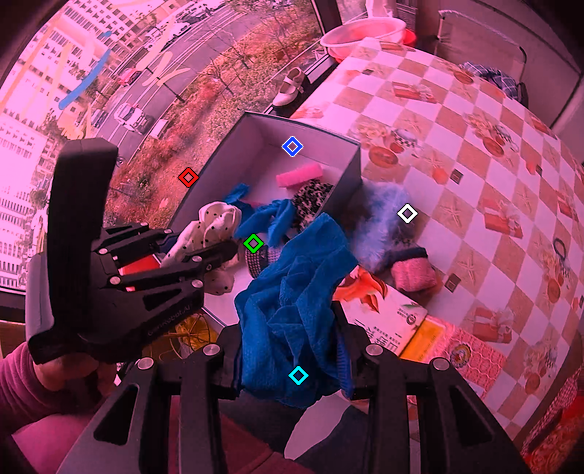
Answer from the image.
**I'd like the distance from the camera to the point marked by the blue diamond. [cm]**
36.4 cm

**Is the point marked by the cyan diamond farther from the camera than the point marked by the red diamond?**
nope

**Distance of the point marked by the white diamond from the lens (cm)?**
27.5 cm

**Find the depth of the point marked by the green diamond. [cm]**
37.0 cm

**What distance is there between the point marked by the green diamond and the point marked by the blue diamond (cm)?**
18.2 cm

